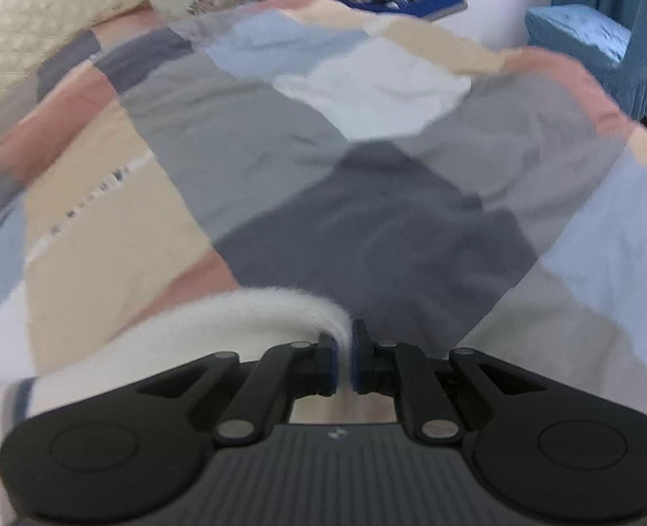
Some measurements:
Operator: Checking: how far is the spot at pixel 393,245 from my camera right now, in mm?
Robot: 192 mm.
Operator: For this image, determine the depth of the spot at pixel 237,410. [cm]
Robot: 6.4 cm.
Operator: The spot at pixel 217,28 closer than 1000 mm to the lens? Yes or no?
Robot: Yes.
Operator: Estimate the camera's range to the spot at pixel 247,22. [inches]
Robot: 18.3 in.
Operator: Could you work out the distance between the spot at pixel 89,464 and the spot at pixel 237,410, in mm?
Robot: 32 mm.
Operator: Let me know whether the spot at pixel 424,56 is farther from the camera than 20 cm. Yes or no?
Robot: Yes.
